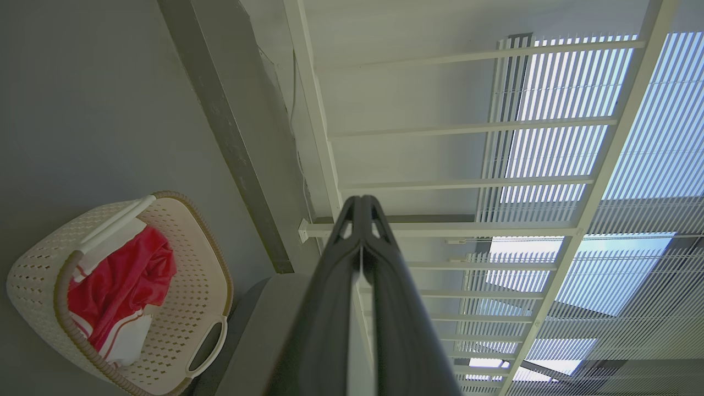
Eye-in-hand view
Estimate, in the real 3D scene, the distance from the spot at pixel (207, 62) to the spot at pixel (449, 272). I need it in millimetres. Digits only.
1136

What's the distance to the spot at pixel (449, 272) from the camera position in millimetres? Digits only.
1158

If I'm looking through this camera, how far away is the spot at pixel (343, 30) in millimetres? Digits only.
785

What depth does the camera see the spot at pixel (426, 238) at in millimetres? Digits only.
1224

